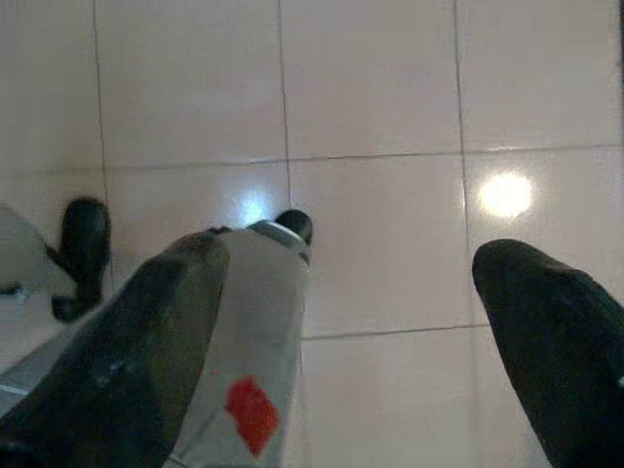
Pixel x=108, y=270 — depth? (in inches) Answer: The camera sees pixel x=108, y=270 at a depth of 24.5 inches.
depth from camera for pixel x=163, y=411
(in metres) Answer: The range from the camera to pixel x=163, y=411 is 0.068 metres.
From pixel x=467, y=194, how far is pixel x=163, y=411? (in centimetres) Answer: The direct distance between pixel x=467, y=194 and pixel x=163, y=411 works out to 65.6 centimetres.
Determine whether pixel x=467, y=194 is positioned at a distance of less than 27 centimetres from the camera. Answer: No
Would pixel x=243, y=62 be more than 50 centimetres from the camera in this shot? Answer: Yes
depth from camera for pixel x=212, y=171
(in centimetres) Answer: From where the picture was taken, pixel x=212, y=171 is about 62.4 centimetres away.
